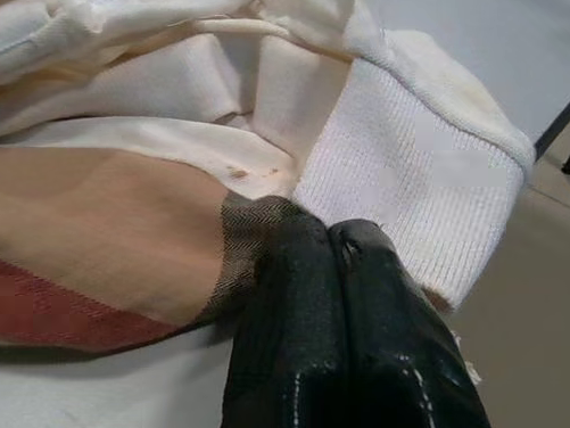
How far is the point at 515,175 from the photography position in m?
0.111

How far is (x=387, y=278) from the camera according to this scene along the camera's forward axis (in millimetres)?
70

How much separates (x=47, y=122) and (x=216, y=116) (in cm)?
4.9

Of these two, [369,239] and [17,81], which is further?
[17,81]

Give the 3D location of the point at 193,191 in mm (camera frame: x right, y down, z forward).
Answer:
(-21, -5, 108)

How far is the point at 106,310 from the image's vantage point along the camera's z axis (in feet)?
0.318

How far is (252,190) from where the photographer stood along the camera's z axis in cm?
11.8

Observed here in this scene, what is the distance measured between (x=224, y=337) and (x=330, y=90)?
7.1 cm

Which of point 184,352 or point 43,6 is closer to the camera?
point 184,352

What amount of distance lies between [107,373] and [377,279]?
6.4 centimetres

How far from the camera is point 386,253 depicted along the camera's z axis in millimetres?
79

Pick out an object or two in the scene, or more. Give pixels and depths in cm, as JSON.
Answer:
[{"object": "cream knitted garment", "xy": [402, 170], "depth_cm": 11.2}]

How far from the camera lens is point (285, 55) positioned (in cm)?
13.6

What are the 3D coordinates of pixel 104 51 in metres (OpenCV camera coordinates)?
(-0.051, -0.046, 0.131)

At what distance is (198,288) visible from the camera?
99mm

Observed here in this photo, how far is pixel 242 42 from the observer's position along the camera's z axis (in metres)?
0.144

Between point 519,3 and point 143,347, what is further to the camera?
point 519,3

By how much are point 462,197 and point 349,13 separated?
0.195 ft
